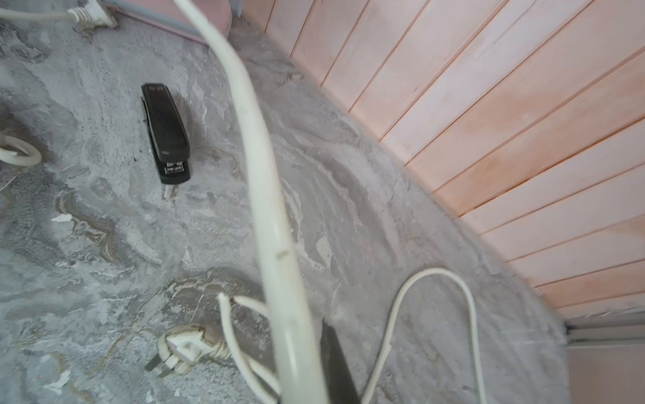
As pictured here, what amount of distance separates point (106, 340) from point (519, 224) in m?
0.565

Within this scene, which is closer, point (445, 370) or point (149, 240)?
point (149, 240)

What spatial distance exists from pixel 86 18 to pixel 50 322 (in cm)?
30.3

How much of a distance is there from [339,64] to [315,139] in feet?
0.491

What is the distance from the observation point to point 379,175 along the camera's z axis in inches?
16.99

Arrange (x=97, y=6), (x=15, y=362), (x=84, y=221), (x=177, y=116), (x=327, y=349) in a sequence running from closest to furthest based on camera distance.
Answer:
(x=327, y=349)
(x=15, y=362)
(x=84, y=221)
(x=177, y=116)
(x=97, y=6)

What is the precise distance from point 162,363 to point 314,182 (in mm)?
240

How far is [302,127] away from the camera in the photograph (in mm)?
403

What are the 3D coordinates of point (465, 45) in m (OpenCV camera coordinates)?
(0.195, -0.199, 0.360)

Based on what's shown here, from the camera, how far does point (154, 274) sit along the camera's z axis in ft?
0.806

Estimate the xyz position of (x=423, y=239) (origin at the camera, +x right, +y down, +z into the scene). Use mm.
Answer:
(153, 52, 413)

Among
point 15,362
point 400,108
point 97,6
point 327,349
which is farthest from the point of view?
point 400,108

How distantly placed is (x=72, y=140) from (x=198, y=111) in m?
0.128

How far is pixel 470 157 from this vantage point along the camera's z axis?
1.442ft

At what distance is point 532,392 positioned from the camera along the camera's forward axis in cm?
38.1

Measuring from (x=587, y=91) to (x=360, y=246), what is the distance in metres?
0.333

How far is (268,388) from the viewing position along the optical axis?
247 mm

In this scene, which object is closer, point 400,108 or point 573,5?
point 573,5

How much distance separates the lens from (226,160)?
0.325 m

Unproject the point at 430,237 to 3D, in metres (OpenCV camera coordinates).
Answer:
(0.169, 0.050, 0.422)

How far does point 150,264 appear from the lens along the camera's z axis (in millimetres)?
248

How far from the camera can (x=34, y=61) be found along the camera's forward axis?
0.899ft

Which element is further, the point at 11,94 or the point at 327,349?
the point at 11,94
